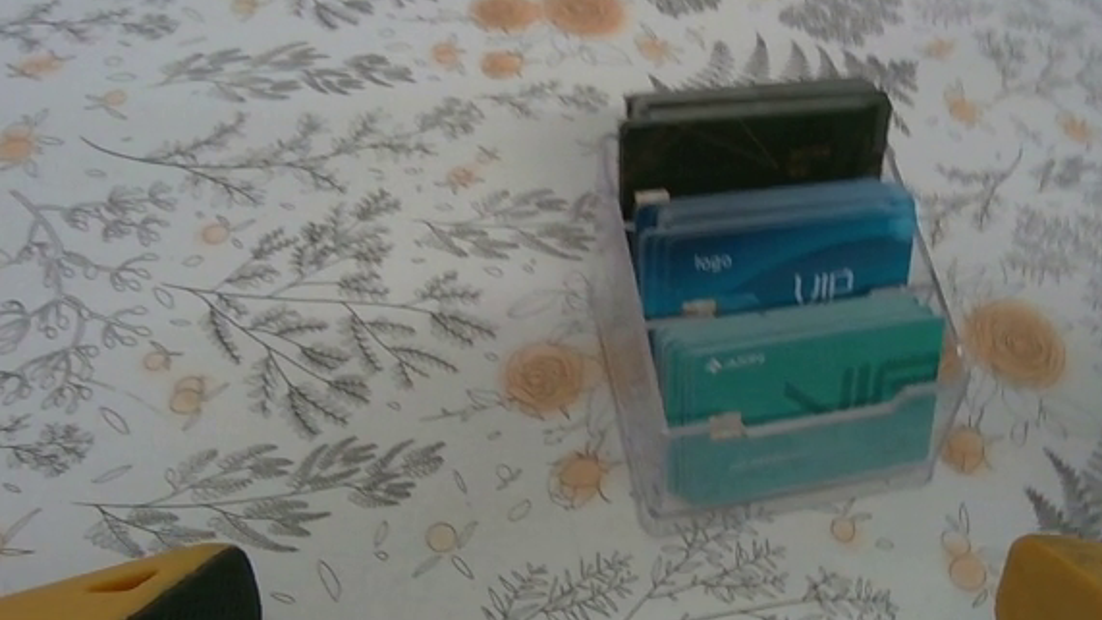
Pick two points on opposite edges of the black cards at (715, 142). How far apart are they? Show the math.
Actual span ~ 9.4 cm
Opposite edges: (619, 160), (889, 112)
Apparent span = sqrt((889 - 619)**2 + (160 - 112)**2) = 274 px
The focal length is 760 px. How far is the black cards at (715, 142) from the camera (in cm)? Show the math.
Distance from the camera = focal length * actual span / apparent span = 760 * 9.4 / 274 = 26.1 cm
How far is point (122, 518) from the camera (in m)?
0.234
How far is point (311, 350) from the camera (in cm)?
27.0
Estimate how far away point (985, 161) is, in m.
0.355
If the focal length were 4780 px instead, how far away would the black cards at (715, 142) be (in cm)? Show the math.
Distance from the camera = focal length * actual span / apparent span = 4780 * 9.4 / 274 = 164.0 cm
